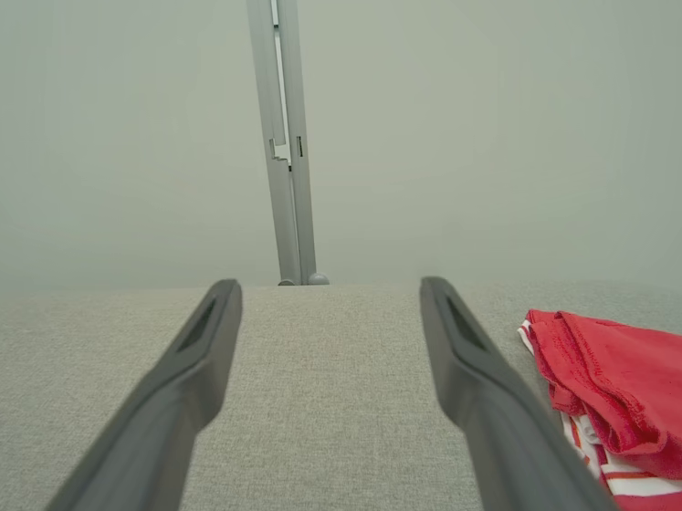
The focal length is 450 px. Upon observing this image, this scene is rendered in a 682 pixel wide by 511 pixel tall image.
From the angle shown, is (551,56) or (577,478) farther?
(551,56)

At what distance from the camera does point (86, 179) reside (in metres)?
0.817

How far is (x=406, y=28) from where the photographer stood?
70.9 cm

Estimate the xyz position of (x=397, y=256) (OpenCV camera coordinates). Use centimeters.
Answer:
(10.4, 0.3, 85.0)

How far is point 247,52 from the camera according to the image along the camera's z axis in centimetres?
72.5

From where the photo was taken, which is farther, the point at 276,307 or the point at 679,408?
the point at 276,307

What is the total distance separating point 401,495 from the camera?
0.263 meters

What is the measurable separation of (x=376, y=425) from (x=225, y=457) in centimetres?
10.3

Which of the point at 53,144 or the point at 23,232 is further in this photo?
the point at 23,232

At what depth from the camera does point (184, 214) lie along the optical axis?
0.832m

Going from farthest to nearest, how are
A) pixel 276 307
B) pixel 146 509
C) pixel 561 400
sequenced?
1. pixel 276 307
2. pixel 561 400
3. pixel 146 509

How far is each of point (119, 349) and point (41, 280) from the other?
648mm

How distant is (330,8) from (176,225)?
465mm

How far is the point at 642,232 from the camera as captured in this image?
80.0cm

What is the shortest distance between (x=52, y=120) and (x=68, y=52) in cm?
12.6

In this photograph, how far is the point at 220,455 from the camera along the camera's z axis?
29.0 cm

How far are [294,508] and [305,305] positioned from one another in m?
0.248

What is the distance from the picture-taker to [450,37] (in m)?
0.710

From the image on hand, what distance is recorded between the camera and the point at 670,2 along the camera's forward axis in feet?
2.200

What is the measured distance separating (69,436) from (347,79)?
2.088ft

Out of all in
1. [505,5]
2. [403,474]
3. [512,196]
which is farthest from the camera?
[512,196]

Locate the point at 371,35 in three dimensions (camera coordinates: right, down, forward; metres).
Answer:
(0.047, -0.349, 0.715)

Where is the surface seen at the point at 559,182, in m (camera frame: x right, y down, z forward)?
(0.366, -0.122, 0.779)
